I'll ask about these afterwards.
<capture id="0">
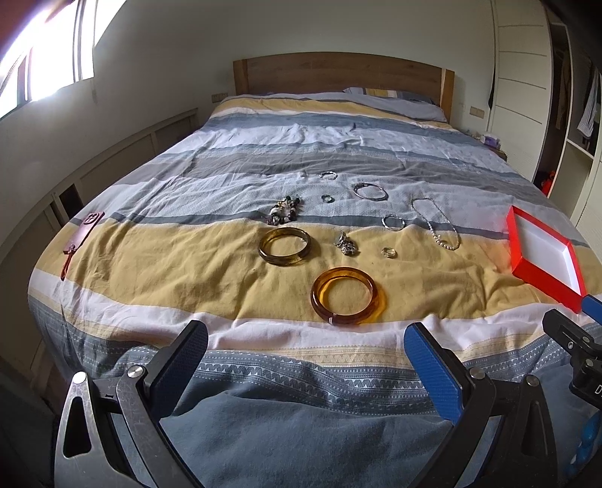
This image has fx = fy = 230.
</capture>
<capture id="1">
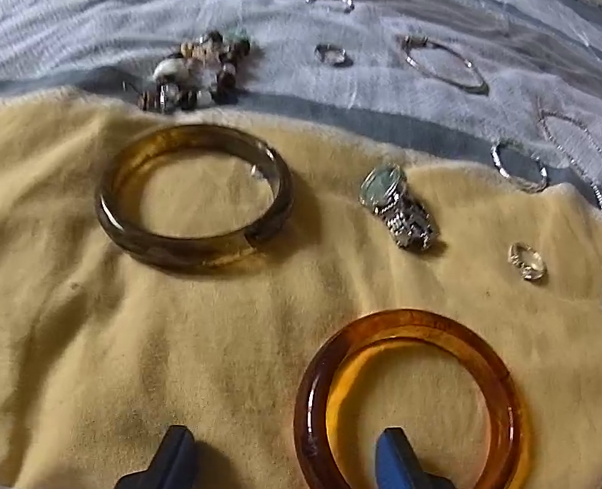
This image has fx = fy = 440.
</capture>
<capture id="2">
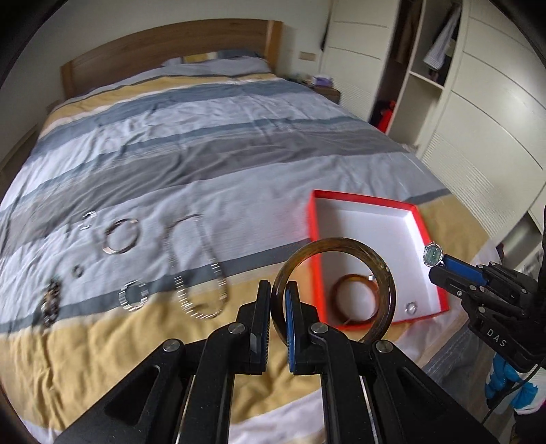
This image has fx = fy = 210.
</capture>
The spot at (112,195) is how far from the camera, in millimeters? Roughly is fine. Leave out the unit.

321

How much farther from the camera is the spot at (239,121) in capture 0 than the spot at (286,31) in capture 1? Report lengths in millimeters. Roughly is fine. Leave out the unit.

833

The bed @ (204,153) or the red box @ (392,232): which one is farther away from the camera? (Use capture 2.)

bed

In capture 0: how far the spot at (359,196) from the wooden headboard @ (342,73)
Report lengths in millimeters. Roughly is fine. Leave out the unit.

1669

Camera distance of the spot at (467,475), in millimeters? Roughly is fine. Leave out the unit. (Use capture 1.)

119

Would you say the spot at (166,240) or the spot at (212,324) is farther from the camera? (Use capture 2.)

spot at (166,240)

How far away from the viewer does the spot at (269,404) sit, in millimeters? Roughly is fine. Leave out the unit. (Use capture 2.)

171

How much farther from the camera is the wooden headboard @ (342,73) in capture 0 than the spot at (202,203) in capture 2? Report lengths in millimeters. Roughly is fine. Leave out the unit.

1079

